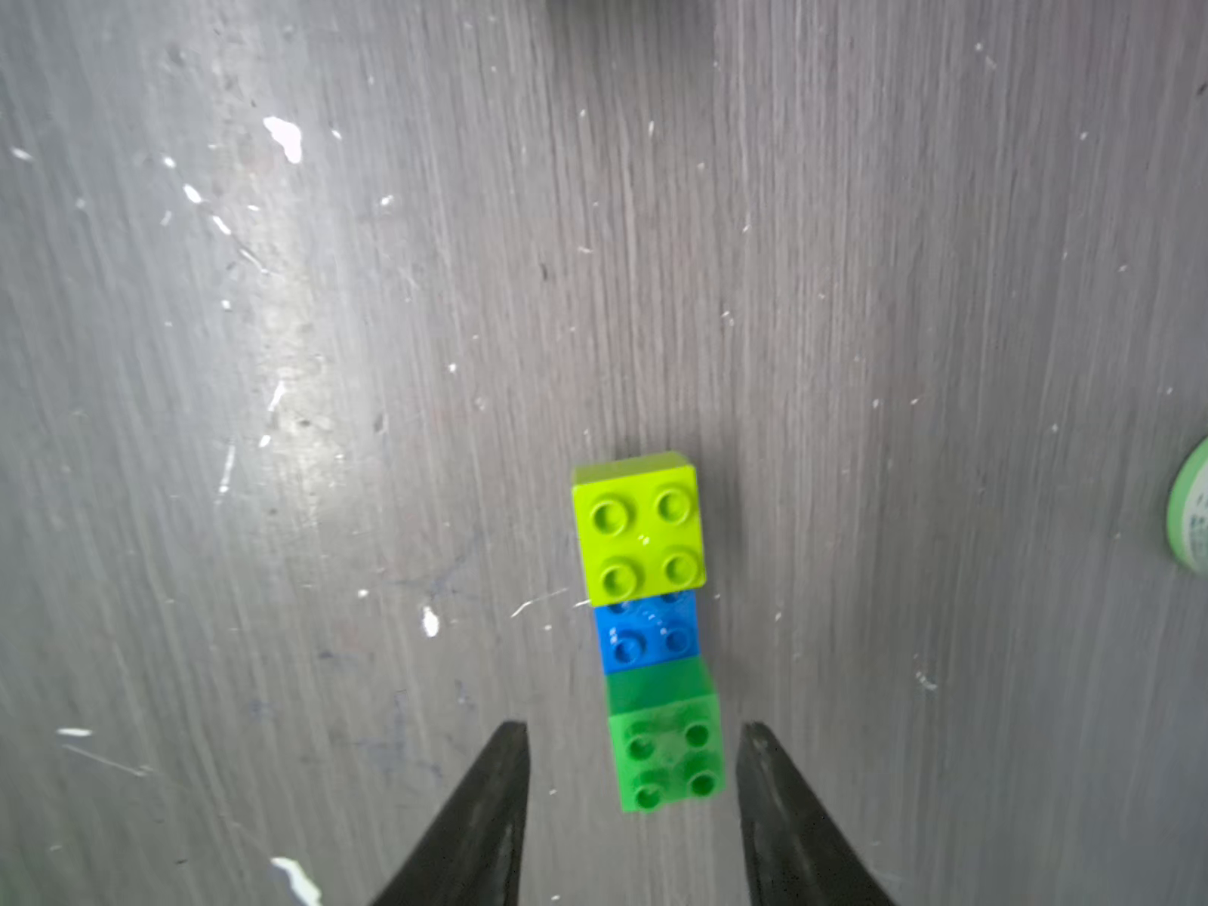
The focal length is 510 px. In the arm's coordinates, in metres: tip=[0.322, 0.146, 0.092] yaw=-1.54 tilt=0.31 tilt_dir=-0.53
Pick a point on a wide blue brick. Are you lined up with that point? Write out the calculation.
Wide blue brick: at (649, 634)
Spot straight below the gripper: (620, 601)
Offset right in the picture ≈ 0.009 m
Offset up in the picture ≈ -0.011 m
Picture right, in the arm's axes = (cos(yaw), sin(yaw)) = (cos(-1.54), sin(-1.54)) = (0.031, -1.000)
Picture up, in the arm's axes = (-sin(yaw), cos(yaw)) = (1.000, 0.031)
Move = offset right × picture right + offset up × picture up = 0.009 × (0.031, -1.000) + (-0.011) × (1.000, 0.031) = (-0.011, -0.009) m
Target = tip + move = (0.322, 0.146) + (-0.011, -0.009) = (0.311, 0.137) m
Length of the move = √((-0.011)² + (-0.009)²) = 0.014 m
Lined up (within 0.02 m)? 0.014 < 0.02, so yes
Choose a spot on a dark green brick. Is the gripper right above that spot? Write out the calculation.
Dark green brick: at (668, 754)
Spot straight below the gripper: (620, 601)
Offset right in the picture ≈ 0.012 m
Offset up in the picture ≈ -0.037 m
Picture right, in the arm's axes = (cos(yaw), sin(yaw)) = (cos(-1.54), sin(-1.54)) = (0.031, -1.000)
Picture up, in the arm's axes = (-sin(yaw), cos(yaw)) = (1.000, 0.031)
Move = offset right × picture right + offset up × picture up = 0.012 × (0.031, -1.000) + (-0.037) × (1.000, 0.031) = (-0.037, -0.013) m
Target = tip + move = (0.322, 0.146) + (-0.037, -0.013) = (0.285, 0.133) m
Length of the move = √((-0.037)² + (-0.013)²) = 0.039 m
Lined up (within 0.02 m)? 0.039 ≥ 0.02, so no
